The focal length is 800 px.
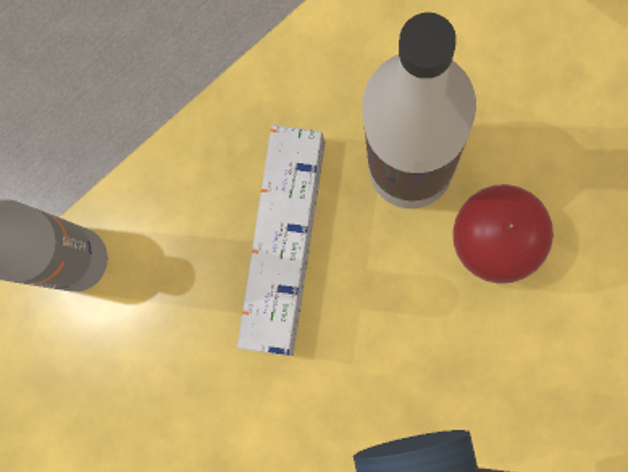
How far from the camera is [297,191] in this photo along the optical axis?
68.9cm

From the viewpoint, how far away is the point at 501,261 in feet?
2.083

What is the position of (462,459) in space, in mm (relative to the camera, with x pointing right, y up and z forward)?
(68, -102, 357)

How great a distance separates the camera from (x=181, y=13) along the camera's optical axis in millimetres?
1640

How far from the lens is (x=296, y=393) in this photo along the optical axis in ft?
2.311

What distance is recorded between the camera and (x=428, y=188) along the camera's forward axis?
631mm

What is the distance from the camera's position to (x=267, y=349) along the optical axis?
67.3cm

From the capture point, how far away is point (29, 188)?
1620 millimetres

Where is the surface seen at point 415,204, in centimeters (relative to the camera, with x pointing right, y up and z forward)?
(8.9, 2.7, 69.5)

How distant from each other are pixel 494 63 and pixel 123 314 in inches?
15.96

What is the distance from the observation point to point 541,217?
63.9cm

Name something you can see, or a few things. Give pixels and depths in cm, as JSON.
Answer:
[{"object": "bottle", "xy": [418, 115], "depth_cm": 49.4}, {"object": "box", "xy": [281, 241], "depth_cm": 68.4}]

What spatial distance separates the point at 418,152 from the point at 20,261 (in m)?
0.297
